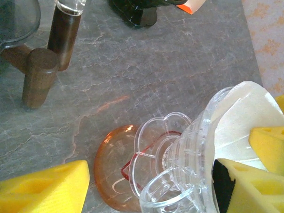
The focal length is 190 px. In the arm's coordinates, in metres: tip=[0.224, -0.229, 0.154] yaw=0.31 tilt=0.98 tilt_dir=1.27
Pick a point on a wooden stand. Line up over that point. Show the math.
Wooden stand: pixel (42, 77)
Going straight down, the gripper lands at: (66, 162)
Offset right in the picture ≈ -0.047 m
Offset up in the picture ≈ 0.058 m
Picture right, in the arm's axes = (cos(yaw), sin(yaw)) = (cos(0.31), sin(0.31)) = (0.952, 0.305)
Picture up, in the arm's axes = (-sin(yaw), cos(yaw)) = (-0.305, 0.952)
Move = offset right × picture right + offset up × picture up = -0.047 × (0.952, 0.305) + 0.058 × (-0.305, 0.952) = (-0.062, 0.041) m
New position = tip + move = (0.224, -0.229) + (-0.062, 0.041) = (0.162, -0.188) m
Length of the move = √((-0.062)² + 0.041²) = 0.074 m
Lined up to begin with (within 0.02 m)? 0.074 ≥ 0.02, so no
